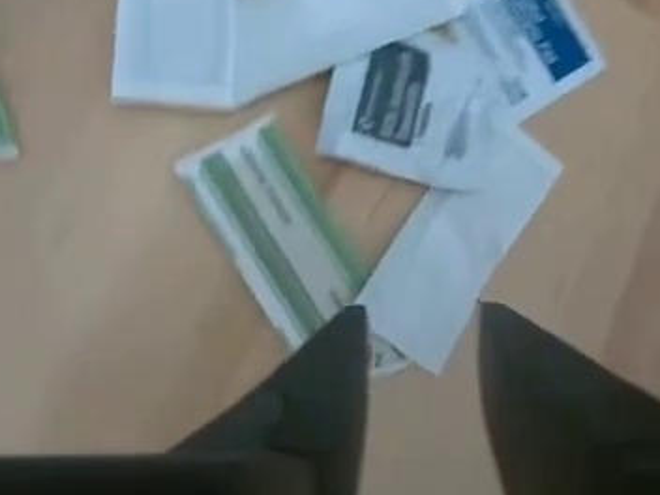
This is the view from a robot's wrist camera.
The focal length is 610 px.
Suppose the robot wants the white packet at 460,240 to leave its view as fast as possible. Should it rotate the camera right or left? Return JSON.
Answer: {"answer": "left"}
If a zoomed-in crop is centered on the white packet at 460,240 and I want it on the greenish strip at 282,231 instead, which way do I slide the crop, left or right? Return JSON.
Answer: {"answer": "left"}
